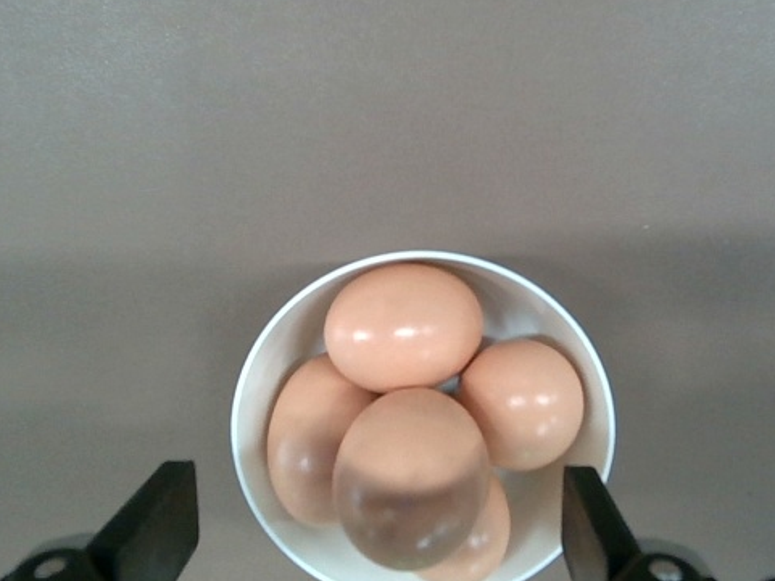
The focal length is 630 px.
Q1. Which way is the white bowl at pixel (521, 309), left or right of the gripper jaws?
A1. right

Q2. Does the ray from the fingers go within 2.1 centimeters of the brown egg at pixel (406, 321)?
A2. No

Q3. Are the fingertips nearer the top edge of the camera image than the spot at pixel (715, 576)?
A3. Yes

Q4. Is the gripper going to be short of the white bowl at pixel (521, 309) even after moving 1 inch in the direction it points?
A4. Yes

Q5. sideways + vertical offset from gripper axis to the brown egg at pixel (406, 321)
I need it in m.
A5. right: 0.01, up: 0.04

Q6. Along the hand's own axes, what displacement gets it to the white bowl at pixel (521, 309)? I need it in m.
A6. right: 0.04, up: 0.03, forward: 0.05

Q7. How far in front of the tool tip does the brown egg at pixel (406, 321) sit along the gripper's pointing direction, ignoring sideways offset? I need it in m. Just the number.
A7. 0.03

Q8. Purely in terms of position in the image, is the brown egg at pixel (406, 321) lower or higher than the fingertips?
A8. Higher

